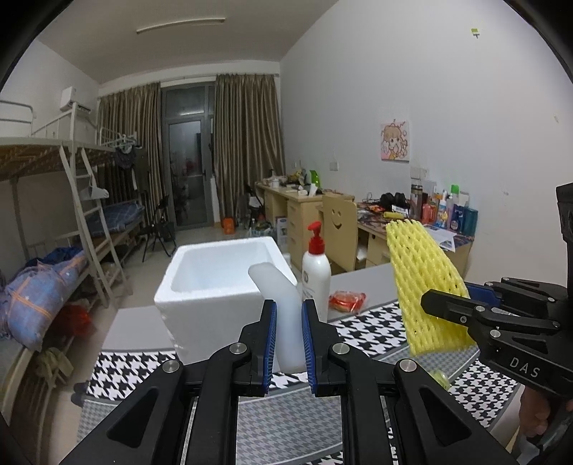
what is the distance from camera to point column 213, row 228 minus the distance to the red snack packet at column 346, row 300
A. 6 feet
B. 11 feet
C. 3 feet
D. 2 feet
B

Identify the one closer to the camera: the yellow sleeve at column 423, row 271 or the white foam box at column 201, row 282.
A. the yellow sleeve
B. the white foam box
A

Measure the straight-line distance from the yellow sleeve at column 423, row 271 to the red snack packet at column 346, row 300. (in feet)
1 foot

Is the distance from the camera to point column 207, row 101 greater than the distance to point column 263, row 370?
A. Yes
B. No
A

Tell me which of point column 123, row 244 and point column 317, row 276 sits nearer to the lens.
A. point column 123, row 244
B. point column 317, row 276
B

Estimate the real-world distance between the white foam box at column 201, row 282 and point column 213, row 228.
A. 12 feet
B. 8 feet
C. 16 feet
A

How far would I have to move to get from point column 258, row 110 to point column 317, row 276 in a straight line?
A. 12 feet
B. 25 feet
A

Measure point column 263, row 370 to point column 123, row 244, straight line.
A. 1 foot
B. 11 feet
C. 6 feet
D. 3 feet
B

